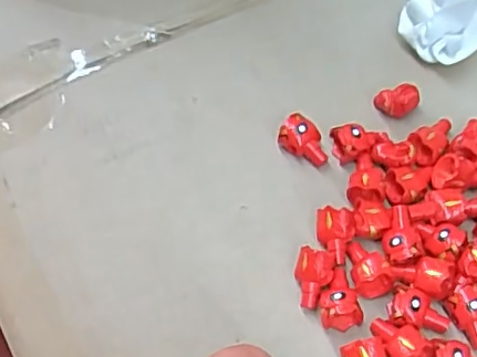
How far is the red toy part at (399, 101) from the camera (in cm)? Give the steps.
Edges: (372, 100), (420, 100)
True size: about 2.3 cm
Size in the image = 420 - 372 = 48 px
Focal length: about 620 px
Depth = focal length * true size / size in the image = 620 * 2.3 / 48 = 29.7 cm
